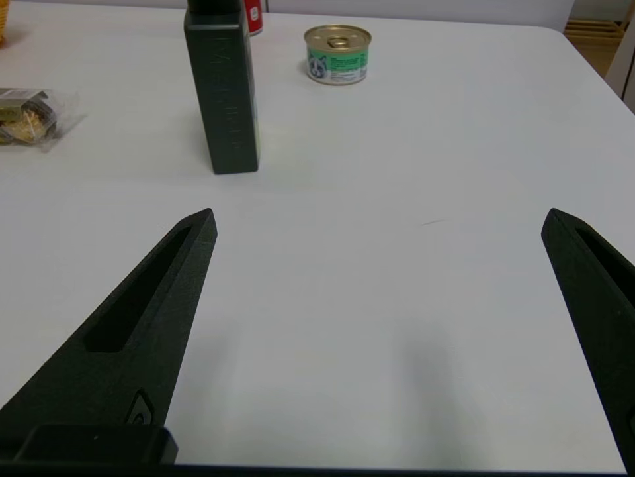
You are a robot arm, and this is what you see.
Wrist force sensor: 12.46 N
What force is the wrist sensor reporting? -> 12.46 N
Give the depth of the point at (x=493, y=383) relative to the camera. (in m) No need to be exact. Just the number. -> 0.20
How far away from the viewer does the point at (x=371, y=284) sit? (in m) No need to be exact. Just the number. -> 0.24
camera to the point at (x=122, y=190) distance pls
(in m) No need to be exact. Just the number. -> 0.31
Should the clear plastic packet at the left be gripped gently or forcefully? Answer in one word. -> Gently
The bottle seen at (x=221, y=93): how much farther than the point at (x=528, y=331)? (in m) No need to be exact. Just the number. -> 0.06
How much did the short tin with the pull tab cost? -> I can't tell its price from the photo.
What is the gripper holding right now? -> Nothing, it's empty
